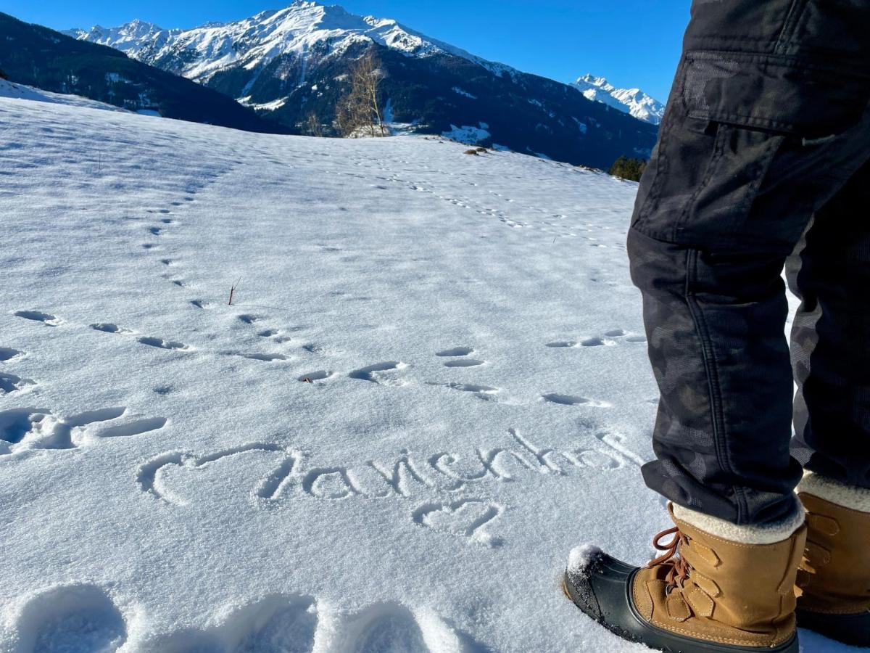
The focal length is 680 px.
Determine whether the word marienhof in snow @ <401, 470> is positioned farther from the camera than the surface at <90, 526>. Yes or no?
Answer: yes
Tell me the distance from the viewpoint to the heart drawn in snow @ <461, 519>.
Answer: Relative to the camera, the heart drawn in snow @ <461, 519> sits at a depth of 1.077 meters.
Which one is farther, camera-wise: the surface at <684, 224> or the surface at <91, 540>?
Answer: Between the surface at <684, 224> and the surface at <91, 540>, the one lying at greater depth is the surface at <91, 540>.
